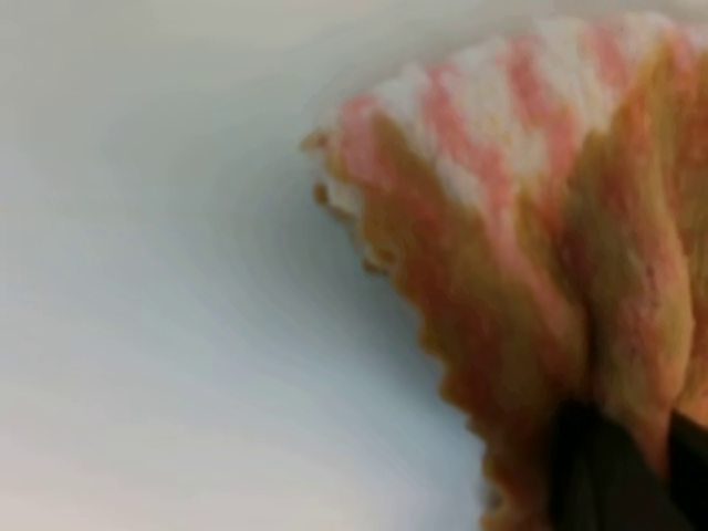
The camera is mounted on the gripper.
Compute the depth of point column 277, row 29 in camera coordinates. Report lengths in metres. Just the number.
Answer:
0.116
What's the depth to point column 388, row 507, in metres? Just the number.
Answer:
0.132
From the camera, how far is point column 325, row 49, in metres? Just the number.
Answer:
0.118
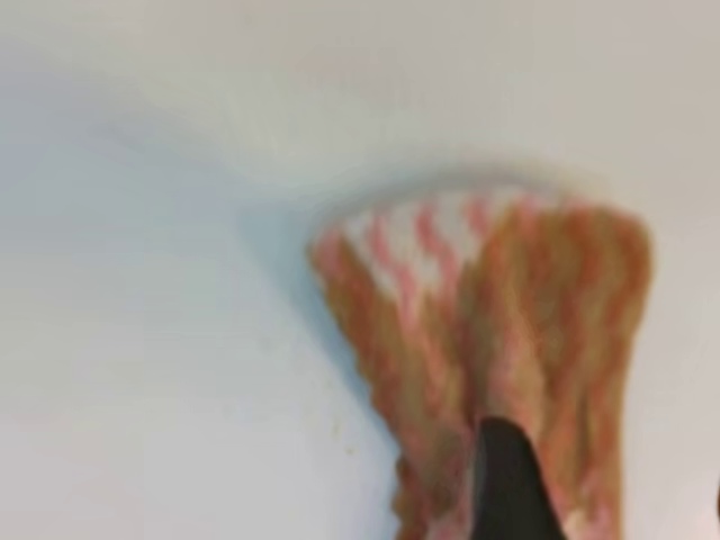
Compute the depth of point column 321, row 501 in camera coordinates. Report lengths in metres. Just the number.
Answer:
0.200
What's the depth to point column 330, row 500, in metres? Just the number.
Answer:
0.200
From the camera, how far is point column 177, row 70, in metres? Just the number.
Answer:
0.197
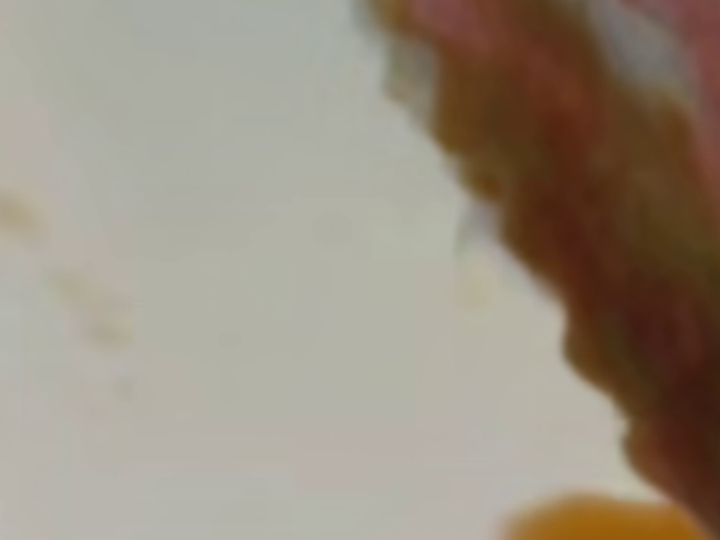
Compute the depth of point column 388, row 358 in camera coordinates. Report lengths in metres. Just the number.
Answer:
0.202
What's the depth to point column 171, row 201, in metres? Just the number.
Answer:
0.194
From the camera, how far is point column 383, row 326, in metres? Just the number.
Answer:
0.201
